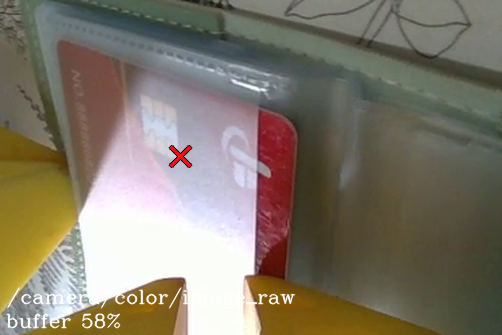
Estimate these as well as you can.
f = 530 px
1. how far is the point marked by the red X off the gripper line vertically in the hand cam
Up: 23 millimeters
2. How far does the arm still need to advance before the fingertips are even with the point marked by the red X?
12 millimeters
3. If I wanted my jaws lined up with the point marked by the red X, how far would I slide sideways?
Left: 7 millimeters
